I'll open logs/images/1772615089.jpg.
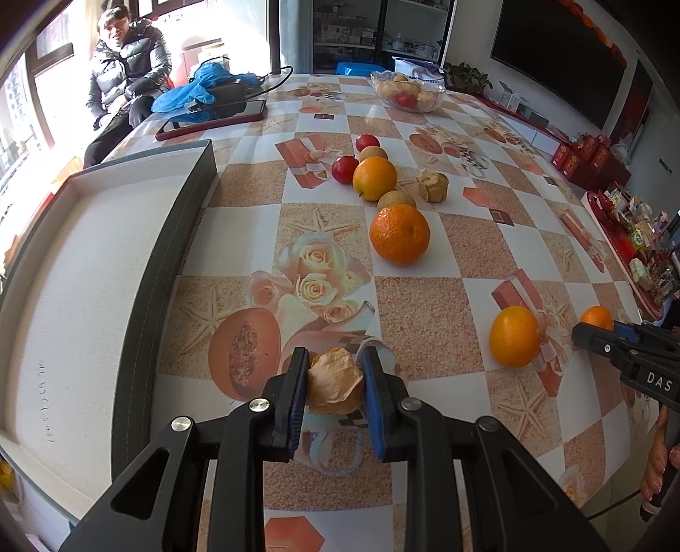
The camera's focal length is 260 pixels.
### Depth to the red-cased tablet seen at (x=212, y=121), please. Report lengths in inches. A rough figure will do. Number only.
11

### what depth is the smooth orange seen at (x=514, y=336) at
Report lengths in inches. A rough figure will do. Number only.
5

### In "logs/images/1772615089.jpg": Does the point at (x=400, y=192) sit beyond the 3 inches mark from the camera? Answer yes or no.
yes

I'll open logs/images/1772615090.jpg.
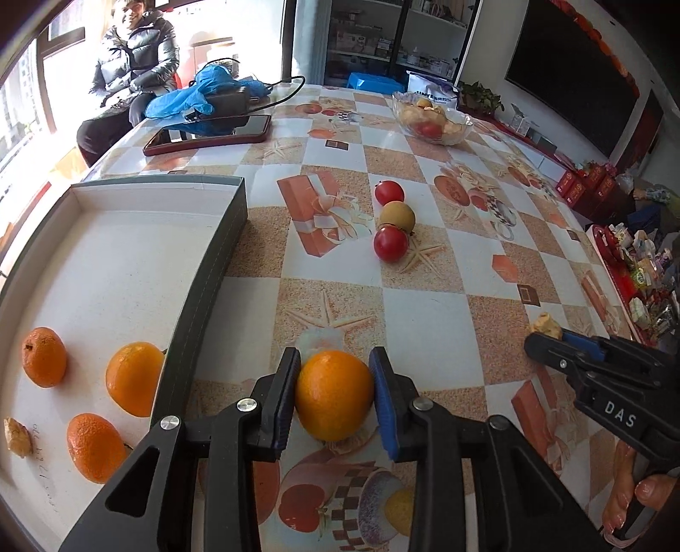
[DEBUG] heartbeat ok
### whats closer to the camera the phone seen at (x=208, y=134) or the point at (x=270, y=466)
point at (x=270, y=466)

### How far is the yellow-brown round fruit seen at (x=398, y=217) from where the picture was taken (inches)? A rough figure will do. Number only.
7

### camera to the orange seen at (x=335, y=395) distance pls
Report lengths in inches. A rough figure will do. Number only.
4

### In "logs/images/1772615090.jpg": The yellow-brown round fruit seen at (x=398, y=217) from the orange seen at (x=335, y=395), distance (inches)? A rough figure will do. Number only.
5

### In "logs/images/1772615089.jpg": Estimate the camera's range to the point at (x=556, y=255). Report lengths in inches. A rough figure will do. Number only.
7

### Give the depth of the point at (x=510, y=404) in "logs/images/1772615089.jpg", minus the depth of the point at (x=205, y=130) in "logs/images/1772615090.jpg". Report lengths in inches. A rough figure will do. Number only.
-5

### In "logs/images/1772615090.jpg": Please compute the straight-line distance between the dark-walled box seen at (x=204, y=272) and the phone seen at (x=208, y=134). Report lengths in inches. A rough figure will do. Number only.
9

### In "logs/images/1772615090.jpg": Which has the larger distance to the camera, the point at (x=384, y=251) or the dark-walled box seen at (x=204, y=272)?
point at (x=384, y=251)

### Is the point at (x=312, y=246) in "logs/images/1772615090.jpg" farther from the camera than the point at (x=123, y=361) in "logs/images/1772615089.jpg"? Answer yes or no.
yes

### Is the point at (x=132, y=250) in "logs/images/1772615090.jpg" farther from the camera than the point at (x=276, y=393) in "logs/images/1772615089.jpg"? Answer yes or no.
yes

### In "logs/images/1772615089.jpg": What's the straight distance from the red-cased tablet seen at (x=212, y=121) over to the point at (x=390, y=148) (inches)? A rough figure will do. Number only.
9

